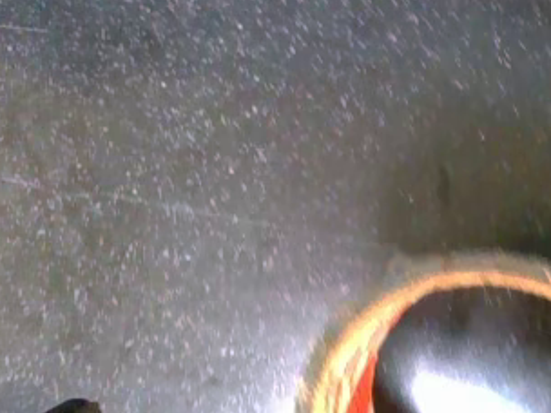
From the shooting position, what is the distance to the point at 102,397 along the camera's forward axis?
0.236 m

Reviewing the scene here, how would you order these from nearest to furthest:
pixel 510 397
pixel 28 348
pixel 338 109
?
pixel 510 397
pixel 338 109
pixel 28 348

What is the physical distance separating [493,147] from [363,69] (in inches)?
2.07

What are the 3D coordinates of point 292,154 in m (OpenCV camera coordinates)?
(0.007, -0.018, 0.211)

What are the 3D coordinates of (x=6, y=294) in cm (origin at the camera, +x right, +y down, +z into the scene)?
(-10.7, 3.6, 26.1)

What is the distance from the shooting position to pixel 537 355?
0.550 ft

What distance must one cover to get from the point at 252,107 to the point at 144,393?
4.43 inches

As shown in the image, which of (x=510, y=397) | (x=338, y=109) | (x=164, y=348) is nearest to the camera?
(x=510, y=397)

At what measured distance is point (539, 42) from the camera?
6.94 inches

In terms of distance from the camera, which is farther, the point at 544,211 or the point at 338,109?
the point at 338,109

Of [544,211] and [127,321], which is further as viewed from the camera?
[127,321]

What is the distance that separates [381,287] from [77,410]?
11.6cm

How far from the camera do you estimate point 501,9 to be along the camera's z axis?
18.3 centimetres

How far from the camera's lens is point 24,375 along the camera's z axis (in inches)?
9.95

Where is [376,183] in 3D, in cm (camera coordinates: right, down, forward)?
(3.4, -0.8, 19.6)

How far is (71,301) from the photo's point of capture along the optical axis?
24.6cm

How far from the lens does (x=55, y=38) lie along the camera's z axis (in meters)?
0.264

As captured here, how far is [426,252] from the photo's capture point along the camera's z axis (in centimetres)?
18.6

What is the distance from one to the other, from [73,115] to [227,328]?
10.9 centimetres

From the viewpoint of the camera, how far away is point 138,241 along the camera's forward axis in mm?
236

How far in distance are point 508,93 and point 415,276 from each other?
0.214ft

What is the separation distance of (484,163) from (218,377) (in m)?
0.119

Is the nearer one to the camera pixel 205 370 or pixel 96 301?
pixel 205 370
